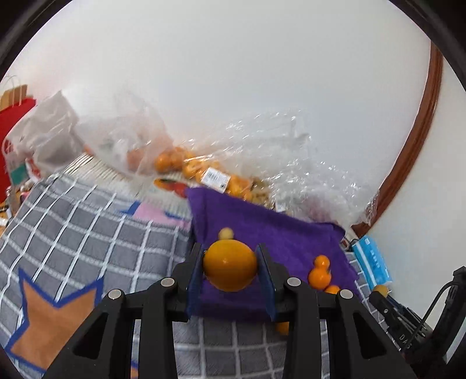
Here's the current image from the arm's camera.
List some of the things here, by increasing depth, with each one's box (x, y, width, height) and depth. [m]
clear plastic bag: [75, 91, 97, 85]; 0.253 m
blue plastic packet: [352, 236, 40, 54]; 0.320 m
purple cloth: [186, 188, 172, 133]; 0.345 m
clear plastic bag: [156, 111, 220, 116]; 0.400 m

